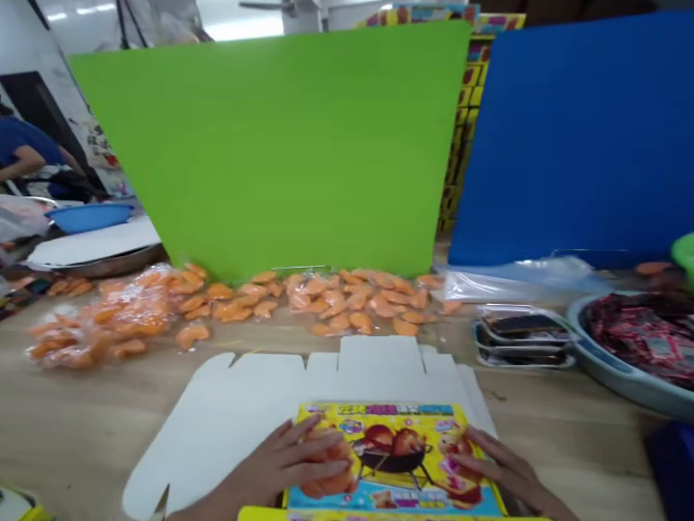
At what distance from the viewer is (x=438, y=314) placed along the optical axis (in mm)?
672

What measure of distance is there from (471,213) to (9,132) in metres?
2.16

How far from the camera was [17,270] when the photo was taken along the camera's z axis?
0.86 metres

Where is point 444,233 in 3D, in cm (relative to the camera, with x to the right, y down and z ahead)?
(31.7, -11.3, 111.9)

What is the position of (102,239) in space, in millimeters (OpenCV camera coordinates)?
(-729, -80, 906)

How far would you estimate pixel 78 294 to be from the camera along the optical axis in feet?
2.75

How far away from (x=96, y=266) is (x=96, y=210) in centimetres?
41.3

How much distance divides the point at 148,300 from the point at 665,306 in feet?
3.08

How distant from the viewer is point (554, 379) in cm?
52.9

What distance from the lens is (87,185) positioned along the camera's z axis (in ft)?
5.92

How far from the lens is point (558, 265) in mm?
851

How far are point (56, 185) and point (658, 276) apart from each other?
254.3cm

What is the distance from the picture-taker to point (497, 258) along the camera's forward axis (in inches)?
33.67

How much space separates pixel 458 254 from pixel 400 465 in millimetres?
655

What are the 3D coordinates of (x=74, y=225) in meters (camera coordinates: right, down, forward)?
(-0.949, -0.158, 1.054)

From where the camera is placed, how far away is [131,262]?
89.3 centimetres

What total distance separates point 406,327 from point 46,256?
974mm

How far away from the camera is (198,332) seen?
631mm
